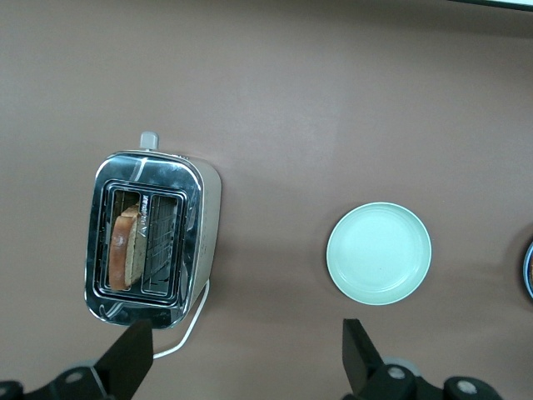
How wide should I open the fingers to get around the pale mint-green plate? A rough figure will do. 20 centimeters
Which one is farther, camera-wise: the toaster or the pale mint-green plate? The pale mint-green plate
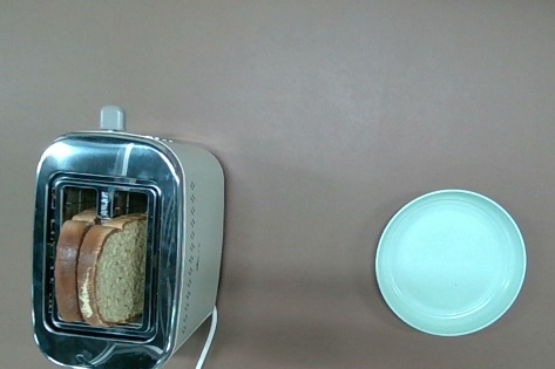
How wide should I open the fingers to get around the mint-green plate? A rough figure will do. 20 centimeters
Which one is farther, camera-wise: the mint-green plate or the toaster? The mint-green plate
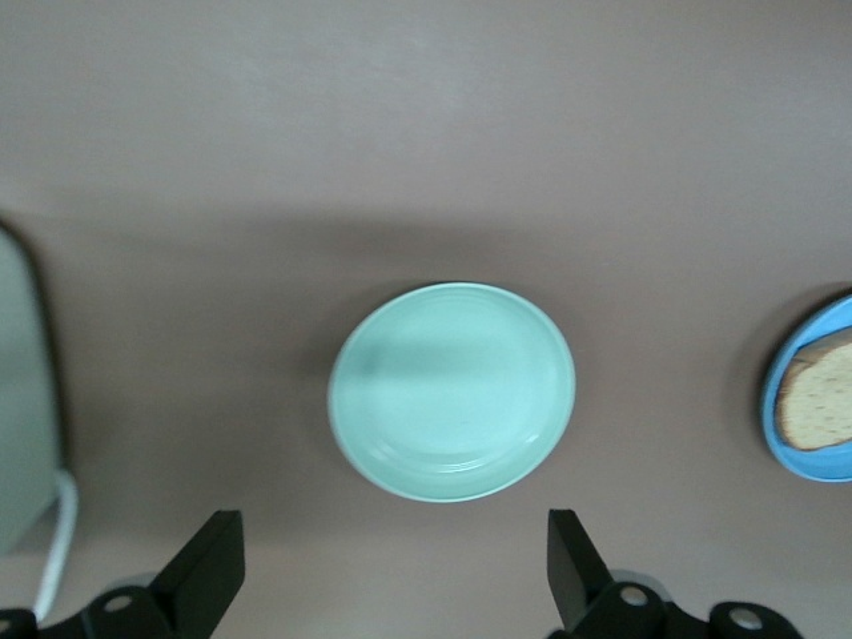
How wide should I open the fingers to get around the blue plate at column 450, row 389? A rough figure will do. 21 centimeters
